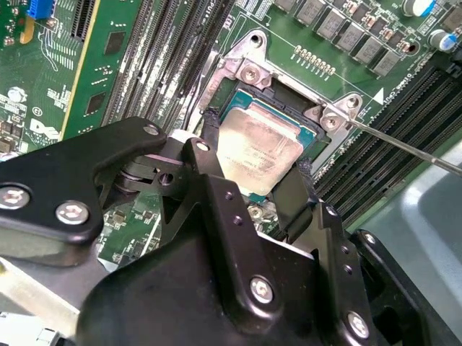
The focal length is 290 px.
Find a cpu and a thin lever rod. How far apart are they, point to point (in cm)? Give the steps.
Cpu: at (256, 148), depth: about 14.4 cm
Thin lever rod: at (404, 148), depth: about 10.7 cm
Difference across the image: about 5.3 cm
Depth difference = 14.4 - 10.7 = 3.7 cm
Straight-line distance = sqrt(difference across the image^2 + depth difference^2) = sqrt(5.3^2 + 3.7^2) = 6.5 cm
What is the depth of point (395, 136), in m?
0.15
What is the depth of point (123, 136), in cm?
9.2
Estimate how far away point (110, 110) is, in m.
0.14
